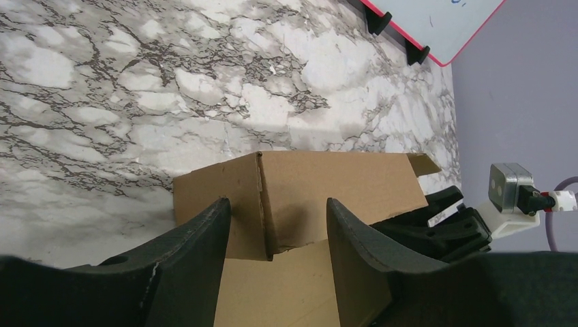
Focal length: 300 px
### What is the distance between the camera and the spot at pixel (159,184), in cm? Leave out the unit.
19.4

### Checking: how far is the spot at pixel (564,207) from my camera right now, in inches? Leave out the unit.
10.1

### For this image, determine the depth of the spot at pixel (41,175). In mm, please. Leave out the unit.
151

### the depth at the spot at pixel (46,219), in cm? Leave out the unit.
15.1

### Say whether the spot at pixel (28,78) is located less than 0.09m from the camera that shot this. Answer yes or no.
No.

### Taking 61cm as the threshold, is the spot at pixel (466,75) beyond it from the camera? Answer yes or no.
Yes.

